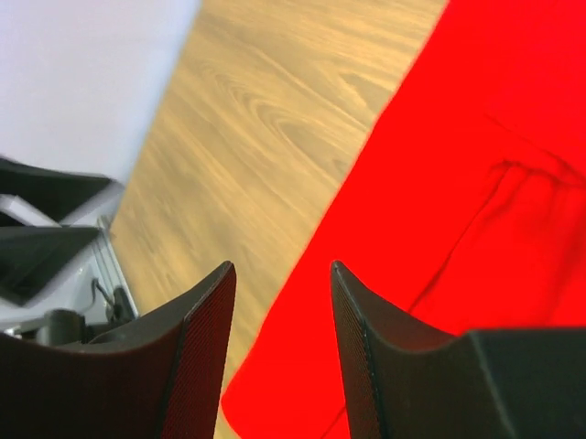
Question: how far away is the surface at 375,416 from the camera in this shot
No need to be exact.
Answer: 0.07 m

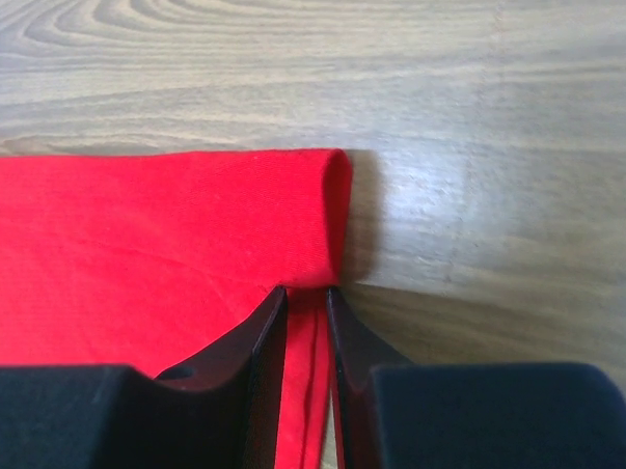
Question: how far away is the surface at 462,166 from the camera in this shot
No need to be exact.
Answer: 0.12 m

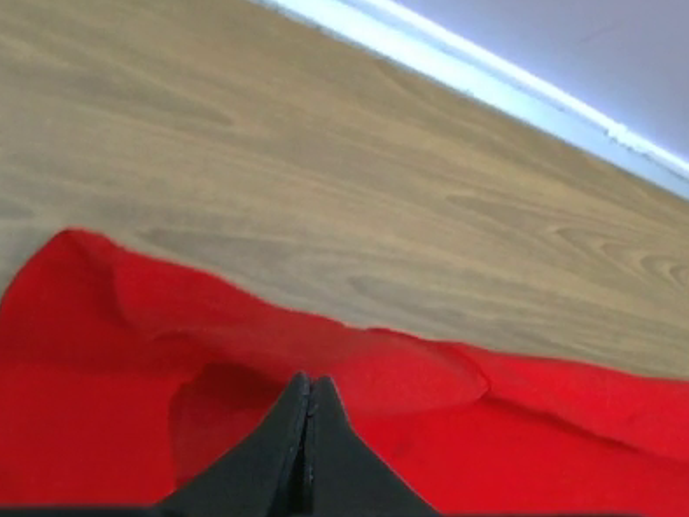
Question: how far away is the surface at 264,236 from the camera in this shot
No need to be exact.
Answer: 0.38 m

